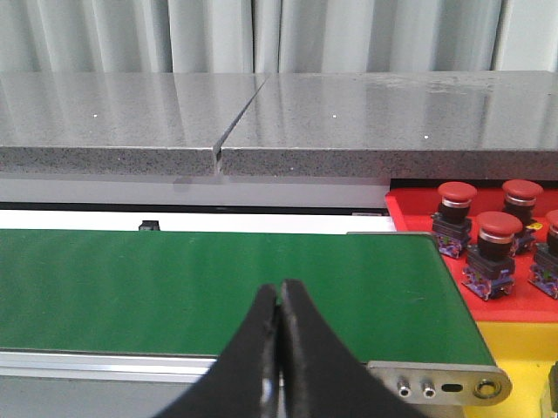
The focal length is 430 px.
I want to know how far the point at [180, 298] is from the camera. I need it in centimeters. Leave out the unit. Answer: 30.6
Please compute the straight-line distance between the point at [491, 241] and the point at [489, 374]. I need it in centimeters. Leave out the unit. Answer: 16.9
Please report how much more distance separates the camera from the point at [186, 225] than from the point at [489, 374]. I need it in centimeters. Leave out the unit. Answer: 31.3
For this image, determine the depth of the point at [431, 175]. I need it in centimeters. Leave out the unit. Answer: 52.6
Need to know the nearer one: the point at [419, 339] or the point at [491, 241]. Answer: point at [419, 339]
How much distance separates the camera from the point at [14, 241]? I need it in centimeters. Leave out the unit. Answer: 38.2
Tell me the distance between the point at [186, 225] and the point at [180, 298]. I need it in centimeters. Leave out the unit. Answer: 25.5
How far would I have to move to get from the point at [14, 241] to the point at [419, 339] in a straight line? I need it in centimeters. Leave out the unit. Answer: 34.3
